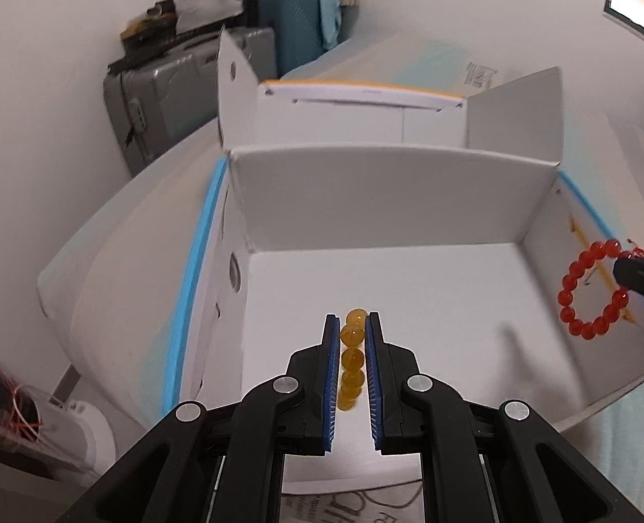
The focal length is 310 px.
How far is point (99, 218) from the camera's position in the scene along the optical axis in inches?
15.98

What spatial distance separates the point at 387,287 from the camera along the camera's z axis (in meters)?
0.300

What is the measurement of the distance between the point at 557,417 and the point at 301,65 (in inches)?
41.58

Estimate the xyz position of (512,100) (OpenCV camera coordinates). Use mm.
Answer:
(250, -215, 320)

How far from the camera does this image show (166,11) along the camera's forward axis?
0.510m

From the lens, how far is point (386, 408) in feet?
0.240

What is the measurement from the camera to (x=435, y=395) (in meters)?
0.071

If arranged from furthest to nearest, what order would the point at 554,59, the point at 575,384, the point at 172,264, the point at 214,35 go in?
the point at 554,59
the point at 214,35
the point at 172,264
the point at 575,384

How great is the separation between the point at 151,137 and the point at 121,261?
0.418 m

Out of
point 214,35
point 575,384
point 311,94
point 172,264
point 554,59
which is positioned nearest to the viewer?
point 575,384

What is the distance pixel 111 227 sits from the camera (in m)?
0.370

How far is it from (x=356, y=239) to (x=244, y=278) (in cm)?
12.0

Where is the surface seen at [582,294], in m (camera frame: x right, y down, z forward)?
(0.254, 0.036, 0.230)

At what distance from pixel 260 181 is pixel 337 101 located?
0.255 metres

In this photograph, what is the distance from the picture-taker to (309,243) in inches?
12.68

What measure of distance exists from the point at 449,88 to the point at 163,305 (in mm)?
842

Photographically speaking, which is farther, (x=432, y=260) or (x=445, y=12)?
(x=445, y=12)

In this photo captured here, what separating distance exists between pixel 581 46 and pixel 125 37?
1480mm

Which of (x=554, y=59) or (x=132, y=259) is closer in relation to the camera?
(x=132, y=259)

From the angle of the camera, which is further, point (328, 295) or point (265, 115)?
point (265, 115)

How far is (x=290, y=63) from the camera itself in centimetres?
82.9

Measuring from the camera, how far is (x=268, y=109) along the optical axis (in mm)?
429

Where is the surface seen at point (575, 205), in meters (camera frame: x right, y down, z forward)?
(0.250, -0.055, 0.232)
